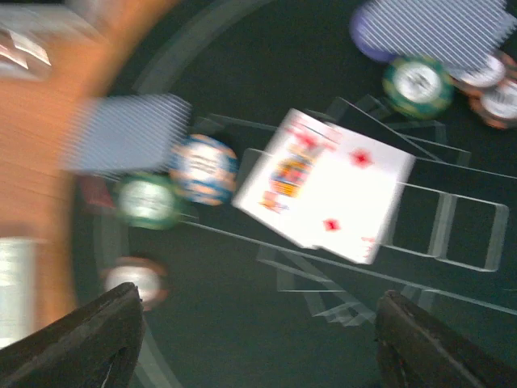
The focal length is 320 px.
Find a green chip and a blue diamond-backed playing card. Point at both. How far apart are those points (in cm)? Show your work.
Green chip: pixel (417, 84), depth ≈ 21.2 cm
Blue diamond-backed playing card: pixel (456, 32), depth ≈ 22.3 cm
Gap across the image ≈ 5.4 cm
Depth gap = 22.3 - 21.2 = 1.1 cm
Total distance = sqrt(gap across the image^2 + depth gap^2) = sqrt(5.4^2 + 1.1^2) = 5.5 cm
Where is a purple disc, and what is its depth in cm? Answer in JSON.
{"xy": [358, 23], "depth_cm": 23.8}
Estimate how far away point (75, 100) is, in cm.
27.8
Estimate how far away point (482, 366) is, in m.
0.053
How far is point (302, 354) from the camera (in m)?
0.217
